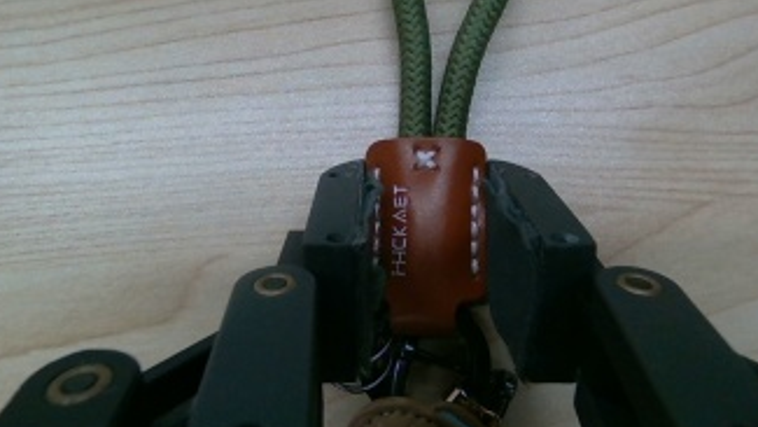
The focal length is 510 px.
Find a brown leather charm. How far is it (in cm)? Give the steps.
Position in the image: (430, 215)
Opposite edges: (425, 138), (429, 334)
Apparent size = √((429 − 425)² + (334 − 138)²) = 196 px
Real size ≈ 3.3 cm
Depth = focal length × real size / apparent size = 510 × 3.3 / 196 = 8.6 cm
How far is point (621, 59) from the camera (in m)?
0.116
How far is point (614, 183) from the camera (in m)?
0.113
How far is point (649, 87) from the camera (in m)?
0.115
